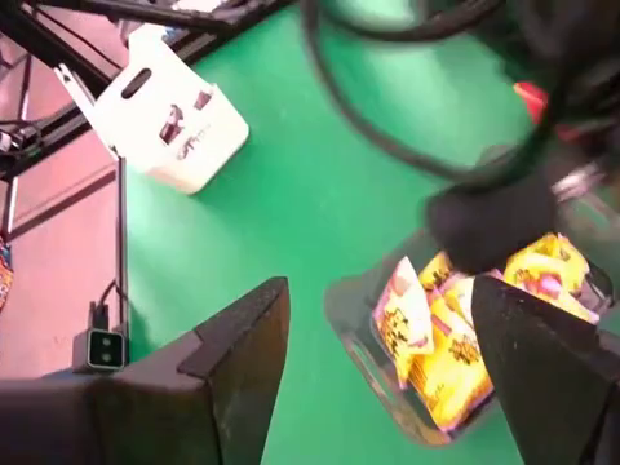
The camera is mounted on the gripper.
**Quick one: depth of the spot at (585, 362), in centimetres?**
Estimated at 6cm.

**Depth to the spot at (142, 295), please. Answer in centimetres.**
Around 54cm.

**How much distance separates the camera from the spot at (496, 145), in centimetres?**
I'd say 39cm.

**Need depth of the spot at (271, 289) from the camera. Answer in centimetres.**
10cm or so.

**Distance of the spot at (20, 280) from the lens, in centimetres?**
I'd estimate 214cm.

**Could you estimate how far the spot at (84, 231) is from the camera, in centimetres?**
Roughly 204cm from the viewpoint.

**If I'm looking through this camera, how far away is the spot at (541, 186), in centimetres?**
12cm or so.

